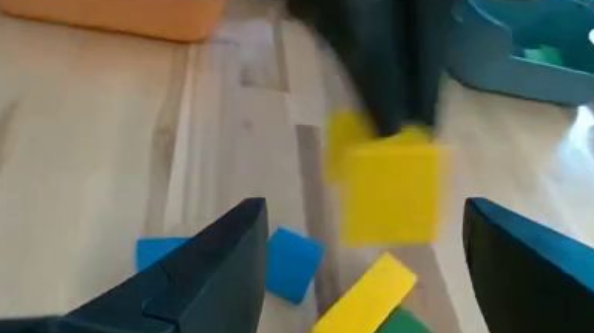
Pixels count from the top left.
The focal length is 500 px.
Is the blue cube near (295, 253) located at the right of the gripper, in this picture? Yes or no?
No.

How far forward, along the gripper's axis, is the yellow bar near (343, 330) from the tips of the jaws (cm)?
10.7

camera view, up or down, to get the fingers pointed at the blue cube near (295, 253)
down

How far is it, along the gripper's heading, from the fingertips to the blue cube near (295, 253) (cm)?
14.3

